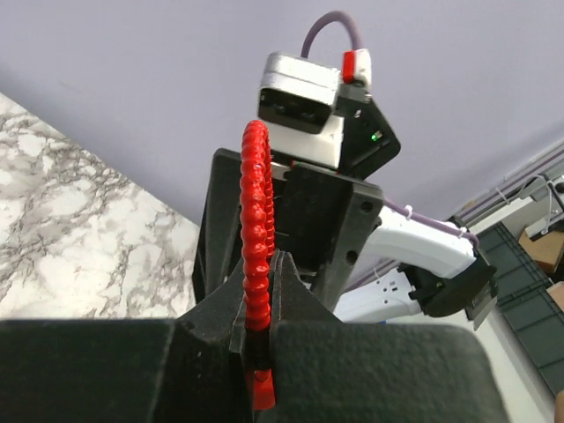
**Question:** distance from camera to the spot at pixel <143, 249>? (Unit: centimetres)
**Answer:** 62.7cm

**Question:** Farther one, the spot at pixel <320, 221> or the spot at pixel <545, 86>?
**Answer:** the spot at pixel <545, 86>

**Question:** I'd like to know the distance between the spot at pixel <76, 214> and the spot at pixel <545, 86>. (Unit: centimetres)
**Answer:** 85.7cm

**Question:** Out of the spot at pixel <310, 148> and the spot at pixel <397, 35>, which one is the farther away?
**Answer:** the spot at pixel <397, 35>

